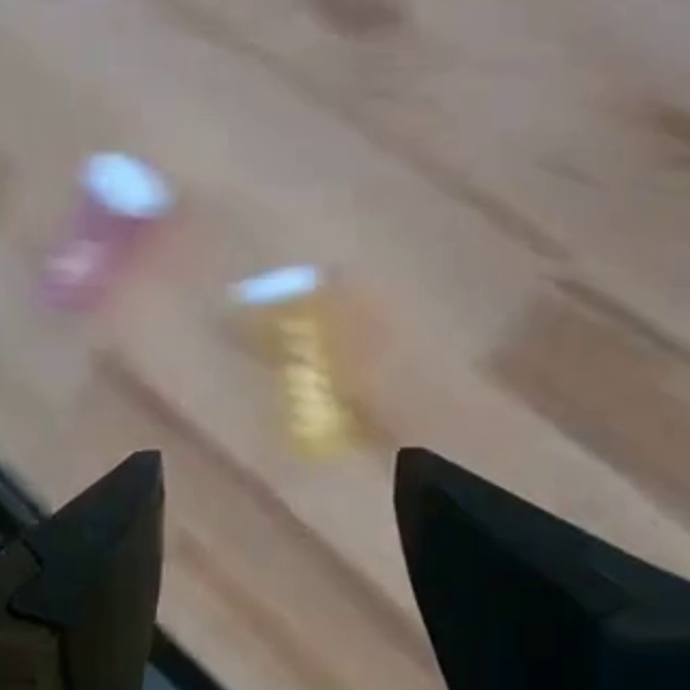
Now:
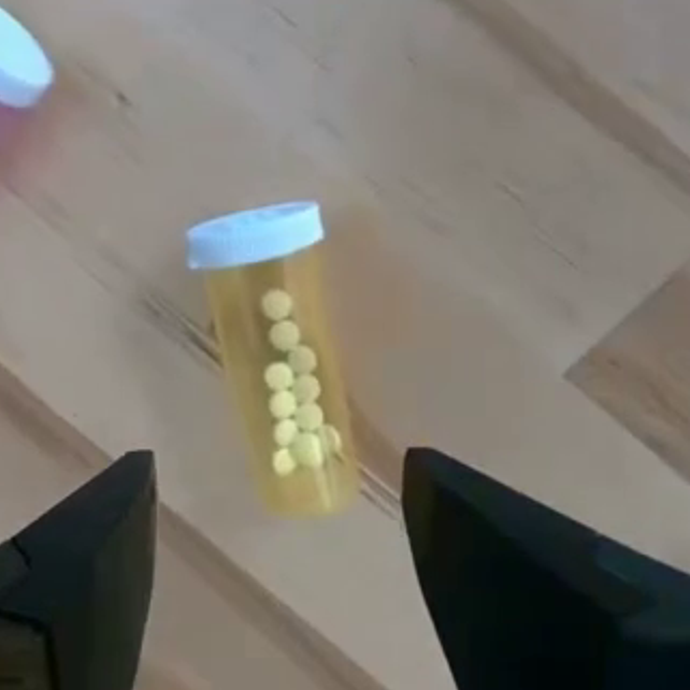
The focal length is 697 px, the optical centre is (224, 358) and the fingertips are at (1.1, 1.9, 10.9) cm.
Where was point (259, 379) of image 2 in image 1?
[283, 375]
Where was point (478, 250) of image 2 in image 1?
[413, 289]
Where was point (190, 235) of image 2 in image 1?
[242, 288]
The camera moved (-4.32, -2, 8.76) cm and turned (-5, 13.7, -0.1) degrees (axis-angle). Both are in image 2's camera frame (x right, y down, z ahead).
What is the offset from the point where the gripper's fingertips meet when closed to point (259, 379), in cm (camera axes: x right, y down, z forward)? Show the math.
Match in image 1: (283, 375)
Lens distortion: small
With the camera's turn undone = (283, 375) rotated by (5, -13.7, 0.1) degrees = (115, 314)
Shift in x = 115 − 259 = -144 px
Pixels from centre = 115 − 224 = -109 px
Depth = (focal length × move right − pixels from centre × move ahead) ÷ shift = (697 × (-4.32) − (-109) × 8.76) ÷ (-144) = (-3011.04 − (-954.84)) ÷ (-144) = -2056.2 ÷ (-144) = 14.3 cm
Right of the camera = (x − centre x) × depth ÷ focal length = (259 − 224) × 14.3 ÷ 697 = 0.7 cm
Down from the camera = (y − centre y) × depth ÷ focal length = (379 − 358) × 14.3 ÷ 697 = 0.4 cm
From the fingertips = (right, down, depth) − fingertips = (0.7, 0.4, 14.3) − (1.1, 1.9, 10.9) = (-0.4, -1.5, 3.4) cm
Between the fingers? no
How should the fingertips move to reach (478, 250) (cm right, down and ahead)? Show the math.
Match in image 1: (413, 289)
Lens distortion: small
With the camera's turn undone = (413, 289) rotated by (5, -13.7, 0.1) degrees = (243, 230)
Shift in x = 243 − 478 = -235 px
Pixels from centre = 243 − 224 = 19 px
Depth = (focal length × move right − pixels from centre × move ahead) ÷ shift = (697 × (-4.32) − 19 × 8.76) ÷ (-235) = (-3011.04 − 166.44) ÷ (-235) = -3177.48 ÷ (-235) = 13.5 cm
Right of the camera = (x − centre x) × depth ÷ focal length = (478 − 224) × 13.5 ÷ 697 = 4.9 cm
Down from the camera = (y − centre y) × depth ÷ focal length = (250 − 358) × 13.5 ÷ 697 = -2.1 cm
From the fingertips = (right, down, depth) − fingertips = (4.9, -2.1, 13.5) − (1.1, 1.9, 10.9) = (3.8, -4.0, 2.6) cm
Between the fingers? no
